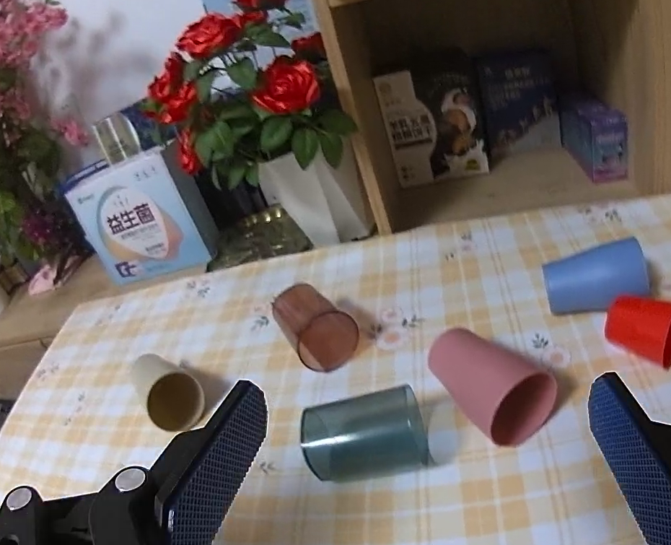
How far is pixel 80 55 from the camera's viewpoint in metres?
0.916

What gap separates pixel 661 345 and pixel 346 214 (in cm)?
48.0

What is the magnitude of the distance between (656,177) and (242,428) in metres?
0.667

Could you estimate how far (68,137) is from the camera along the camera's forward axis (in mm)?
917

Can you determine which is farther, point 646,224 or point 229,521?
point 646,224

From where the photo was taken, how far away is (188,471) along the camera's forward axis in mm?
81

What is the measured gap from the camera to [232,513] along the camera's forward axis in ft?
1.186

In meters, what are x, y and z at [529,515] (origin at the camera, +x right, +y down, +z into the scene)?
(0.137, 0.184, 0.275)

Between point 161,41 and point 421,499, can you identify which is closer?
point 421,499

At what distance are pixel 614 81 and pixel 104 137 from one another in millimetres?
990

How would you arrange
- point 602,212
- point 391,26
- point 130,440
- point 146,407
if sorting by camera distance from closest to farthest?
point 146,407, point 130,440, point 602,212, point 391,26

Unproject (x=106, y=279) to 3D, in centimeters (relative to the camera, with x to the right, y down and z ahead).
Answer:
(-56.2, 1.8, 98.6)

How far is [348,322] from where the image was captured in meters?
0.460

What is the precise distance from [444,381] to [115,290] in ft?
2.651

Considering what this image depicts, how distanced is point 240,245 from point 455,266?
18.02 inches

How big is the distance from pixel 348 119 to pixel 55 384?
24.93 inches

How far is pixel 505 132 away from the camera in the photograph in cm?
79.7

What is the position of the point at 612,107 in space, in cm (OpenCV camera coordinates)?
(45.9, -28.7, 61.7)

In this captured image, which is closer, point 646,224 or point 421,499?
point 421,499

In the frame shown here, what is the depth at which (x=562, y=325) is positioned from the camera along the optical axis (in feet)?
1.352

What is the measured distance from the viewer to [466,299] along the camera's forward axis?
49.5 centimetres

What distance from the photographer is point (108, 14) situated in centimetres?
84.8

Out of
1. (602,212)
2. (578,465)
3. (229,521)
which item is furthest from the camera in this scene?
(602,212)
